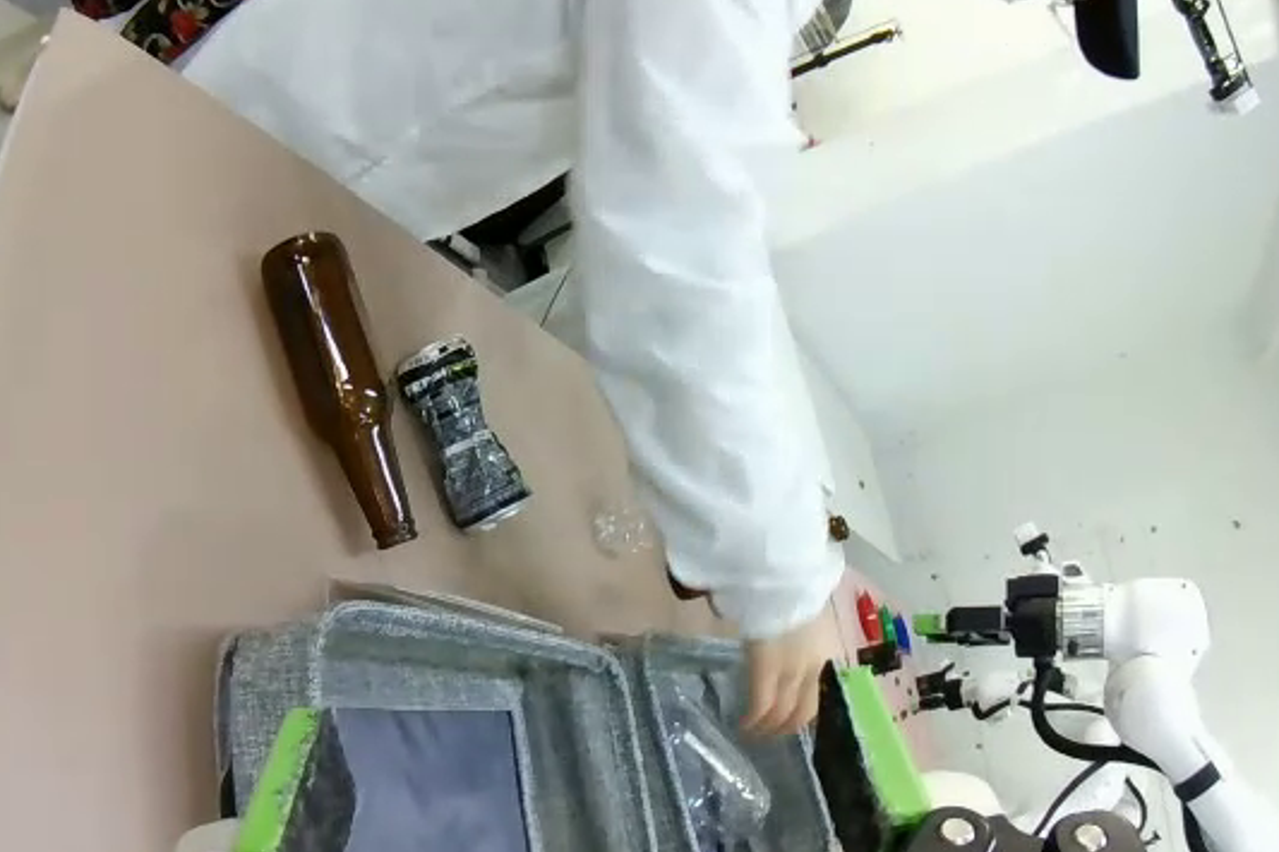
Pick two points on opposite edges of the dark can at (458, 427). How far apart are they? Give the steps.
Physical size ≈ 12.7 cm
Endpoints: (427, 349), (497, 522)
Apparent size = √((497 − 427)² + (522 − 349)²) = 187 px
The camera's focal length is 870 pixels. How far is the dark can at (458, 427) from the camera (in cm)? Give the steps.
Depth = focal length × physical size / apparent size = 870 × 12.7 / 187 = 59.1 cm
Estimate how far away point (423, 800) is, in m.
0.484
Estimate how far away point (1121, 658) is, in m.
0.776
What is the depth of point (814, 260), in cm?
248.9
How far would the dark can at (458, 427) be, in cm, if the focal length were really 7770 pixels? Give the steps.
Depth = focal length × physical size / apparent size = 7770 × 12.7 / 187 = 527.7 cm
